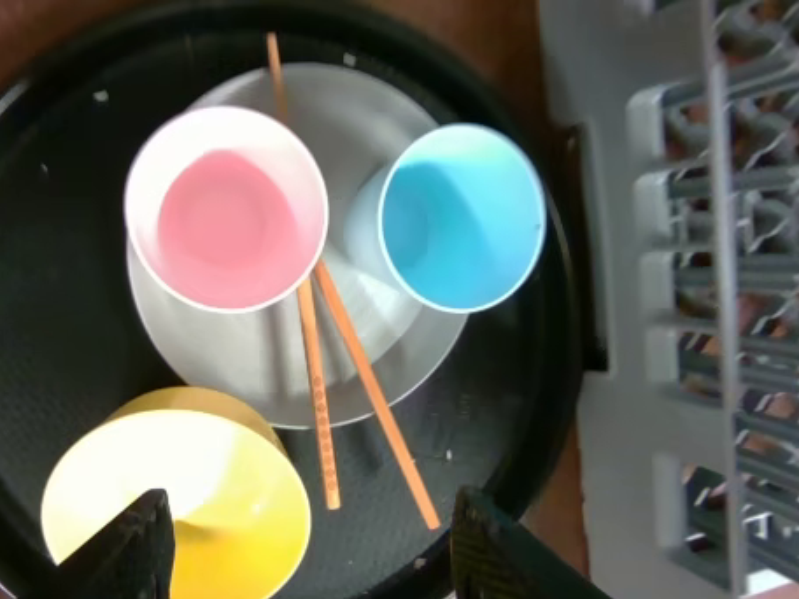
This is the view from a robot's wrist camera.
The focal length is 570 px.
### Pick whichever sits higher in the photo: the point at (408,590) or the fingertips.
The fingertips

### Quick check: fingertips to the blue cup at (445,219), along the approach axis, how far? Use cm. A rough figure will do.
22 cm

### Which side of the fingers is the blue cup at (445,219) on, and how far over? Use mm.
68 mm right

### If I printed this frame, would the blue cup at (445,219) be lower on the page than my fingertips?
No

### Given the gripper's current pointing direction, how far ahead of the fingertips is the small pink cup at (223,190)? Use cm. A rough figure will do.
21 cm

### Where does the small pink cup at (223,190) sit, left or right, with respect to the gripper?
Left

